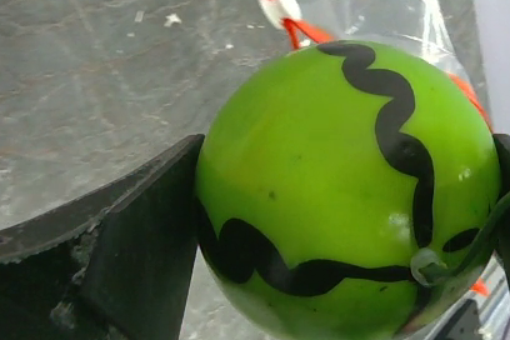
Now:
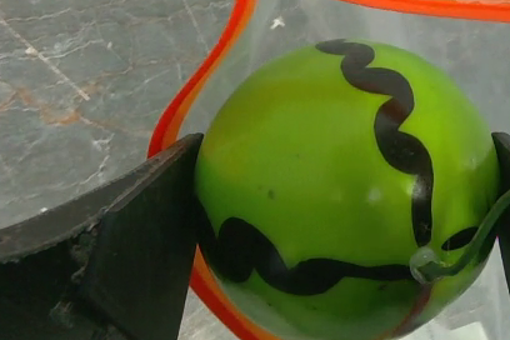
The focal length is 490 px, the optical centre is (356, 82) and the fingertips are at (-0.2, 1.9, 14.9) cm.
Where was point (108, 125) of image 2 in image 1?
[6, 153]
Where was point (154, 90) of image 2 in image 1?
[53, 107]
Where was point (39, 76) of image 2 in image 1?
out of view
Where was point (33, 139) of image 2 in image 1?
out of view
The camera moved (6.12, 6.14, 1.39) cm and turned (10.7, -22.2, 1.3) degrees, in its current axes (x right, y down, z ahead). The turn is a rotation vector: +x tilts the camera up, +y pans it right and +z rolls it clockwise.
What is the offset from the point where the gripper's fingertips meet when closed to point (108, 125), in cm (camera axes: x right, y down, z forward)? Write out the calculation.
Same point in image 1: (6, 153)
Lens distortion: small
Without the rotation = (6, 153) rotated by (-10.7, 22.2, -1.3) degrees = (234, 236)
Disparity in x = 234 - 108 = 126 px
Pixels from centre = 234 - 356 = -122 px
Depth = (focal length * move right - pixels from centre * move ahead) / disparity = (490 * 6.12 - (-122) * 1.39) / 126 = (2998.8 - (-169.58)) / 126 = 3168.38 / 126 = 25.1 cm
Right of the camera = (x - centre x) * depth / focal length = (108 - 356) * 25.1 / 490 = -12.7 cm
Down from the camera = (y - centre y) * depth / focal length = (125 - 82) * 25.1 / 490 = 2.2 cm
From the fingertips = (right, down, depth) - fingertips = (-12.7, 2.2, 25.1) - (-0.2, 1.9, 14.9) = (-12.5, 0.3, 10.2) cm
If I closed now, would that point be between the fingertips? no
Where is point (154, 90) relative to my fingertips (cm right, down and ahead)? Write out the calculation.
Same point in image 1: (53, 107)
Lens distortion: small
Without the rotation = (53, 107) rotated by (-10.7, 22.2, -1.3) degrees = (271, 196)
Disparity in x = 271 - 154 = 117 px
Pixels from centre = 271 - 356 = -85 px
Depth = (focal length * move right - pixels from centre * move ahead) / disparity = (490 * 6.12 - (-85) * 1.39) / 117 = (2998.8 - (-118.15)) / 117 = 3116.95 / 117 = 26.6 cm
Right of the camera = (x - centre x) * depth / focal length = (154 - 356) * 26.6 / 490 = -11.0 cm
Down from the camera = (y - centre y) * depth / focal length = (90 - 82) * 26.6 / 490 = 0.4 cm
From the fingertips = (right, down, depth) - fingertips = (-11.0, 0.4, 26.6) - (-0.2, 1.9, 14.9) = (-10.8, -1.5, 11.7) cm
If I closed now, would that point be between the fingertips? no
